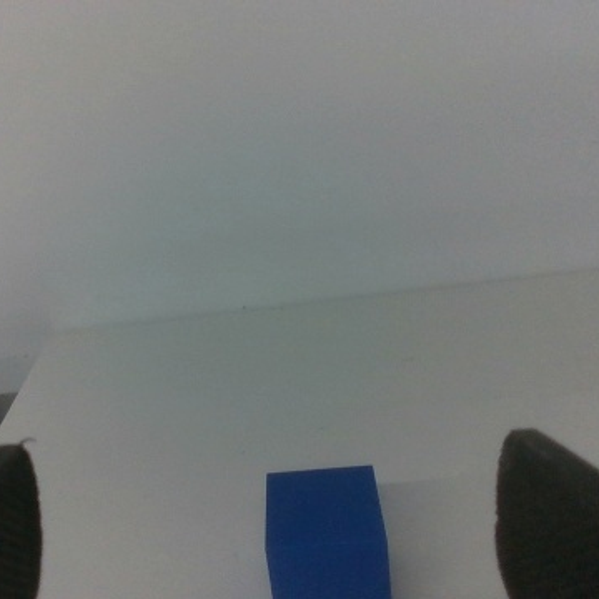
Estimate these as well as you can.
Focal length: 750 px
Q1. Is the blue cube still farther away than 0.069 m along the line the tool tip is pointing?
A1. yes

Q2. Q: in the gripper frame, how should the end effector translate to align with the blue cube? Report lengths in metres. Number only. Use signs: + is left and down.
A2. -0.030, 0.137

